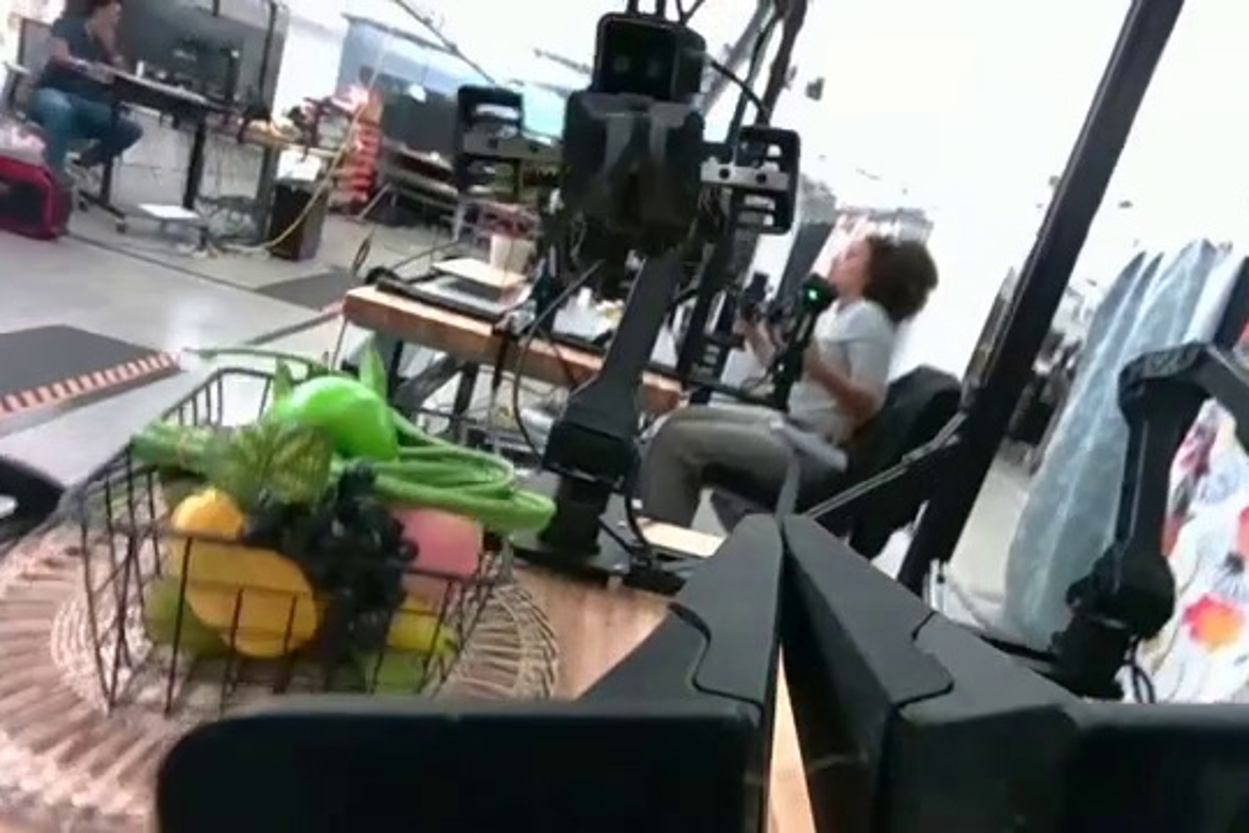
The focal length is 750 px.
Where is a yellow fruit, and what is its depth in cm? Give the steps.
Position in the image: (246, 586)
Edge pixels: (174, 516), (298, 644)
Span in pixels = sqrt((298 - 174)^2 + (644 - 516)^2) = 178 px
True span ≈ 9.5 cm
Depth = focal length * true span / span in pixels = 750 * 9.5 / 178 = 40.0 cm
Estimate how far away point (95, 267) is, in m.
3.747
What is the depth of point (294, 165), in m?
5.020
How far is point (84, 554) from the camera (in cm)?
51.5
